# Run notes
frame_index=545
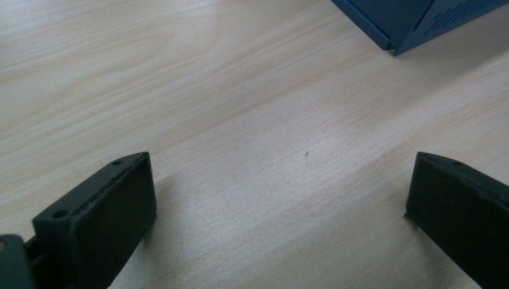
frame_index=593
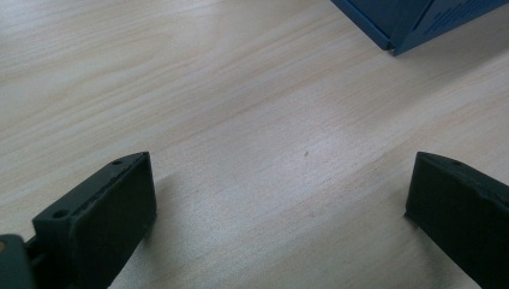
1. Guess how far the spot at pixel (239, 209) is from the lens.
0.104 m
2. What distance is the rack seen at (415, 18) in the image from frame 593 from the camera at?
0.118 m
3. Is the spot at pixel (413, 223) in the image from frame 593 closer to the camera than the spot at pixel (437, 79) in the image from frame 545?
yes
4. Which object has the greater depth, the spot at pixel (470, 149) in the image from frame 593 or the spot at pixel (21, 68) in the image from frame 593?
the spot at pixel (21, 68) in the image from frame 593
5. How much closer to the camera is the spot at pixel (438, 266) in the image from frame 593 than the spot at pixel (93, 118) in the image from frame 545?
0.029 m
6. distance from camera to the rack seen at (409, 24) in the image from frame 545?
0.121 m
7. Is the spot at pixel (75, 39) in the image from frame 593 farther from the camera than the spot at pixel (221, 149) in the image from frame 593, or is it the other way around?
the spot at pixel (75, 39) in the image from frame 593
